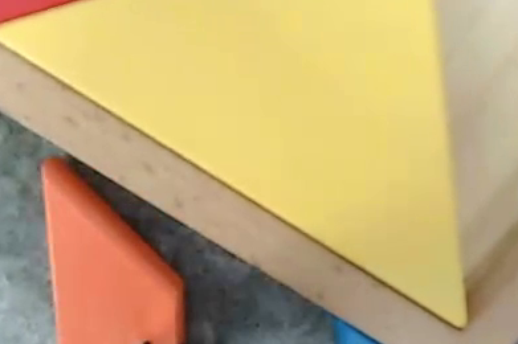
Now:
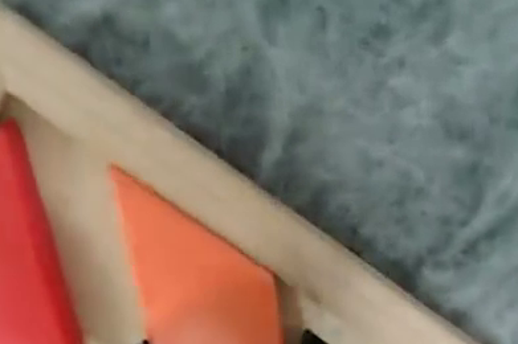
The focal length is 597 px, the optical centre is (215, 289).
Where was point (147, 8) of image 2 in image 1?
out of view
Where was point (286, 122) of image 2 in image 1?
out of view
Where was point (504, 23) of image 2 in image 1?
out of view
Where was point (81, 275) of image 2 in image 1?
out of view
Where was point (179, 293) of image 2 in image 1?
out of view
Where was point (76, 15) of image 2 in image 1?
out of view
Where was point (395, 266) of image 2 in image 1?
out of view
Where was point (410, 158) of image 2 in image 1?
out of view
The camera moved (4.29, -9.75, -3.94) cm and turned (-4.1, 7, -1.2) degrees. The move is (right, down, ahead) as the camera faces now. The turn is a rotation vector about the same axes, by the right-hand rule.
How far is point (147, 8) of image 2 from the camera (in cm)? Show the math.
Match in image 1: out of view, so can't triangulate
Depth by eye ≈ 9.7 cm
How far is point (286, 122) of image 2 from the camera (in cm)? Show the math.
Match in image 1: out of view, so can't triangulate
Depth by eye ≈ 10.6 cm
